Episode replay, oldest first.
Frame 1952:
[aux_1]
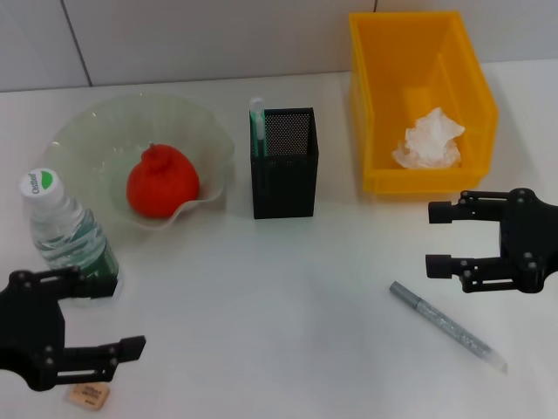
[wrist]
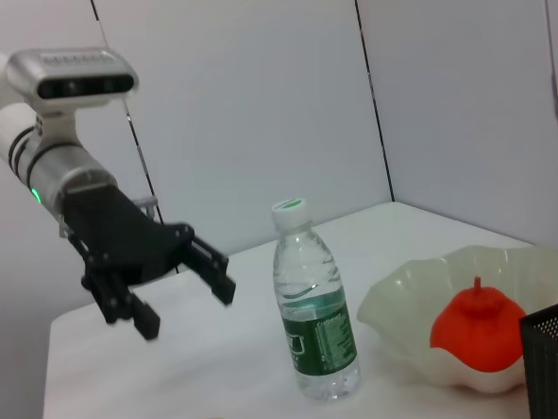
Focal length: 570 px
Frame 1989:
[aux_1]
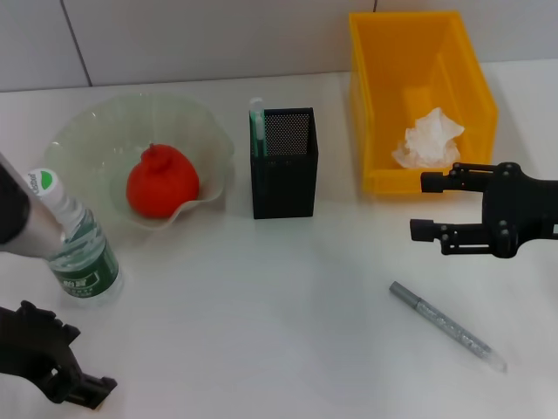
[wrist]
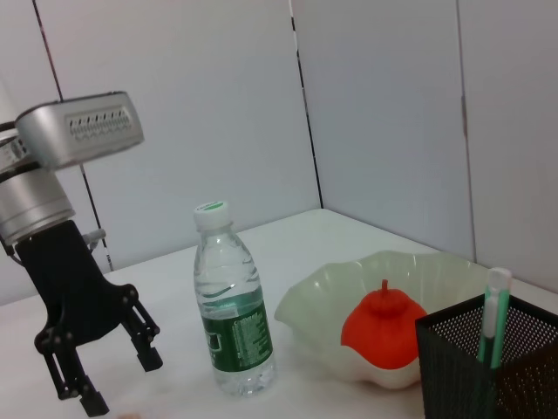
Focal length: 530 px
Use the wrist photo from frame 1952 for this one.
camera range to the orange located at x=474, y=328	46.7 cm.
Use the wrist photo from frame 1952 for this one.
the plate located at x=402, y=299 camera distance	58.8 cm.
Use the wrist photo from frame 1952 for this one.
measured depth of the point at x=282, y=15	89.8 cm.
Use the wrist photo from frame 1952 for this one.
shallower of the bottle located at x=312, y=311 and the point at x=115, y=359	The bottle located at x=312, y=311.
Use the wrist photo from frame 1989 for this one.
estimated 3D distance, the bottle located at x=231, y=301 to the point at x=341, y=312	16.1 cm.
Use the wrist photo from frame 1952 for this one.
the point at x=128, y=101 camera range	85.7 cm.
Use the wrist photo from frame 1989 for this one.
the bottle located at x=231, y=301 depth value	46.3 cm.
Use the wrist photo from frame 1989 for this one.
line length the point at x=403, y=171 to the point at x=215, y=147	33.4 cm.
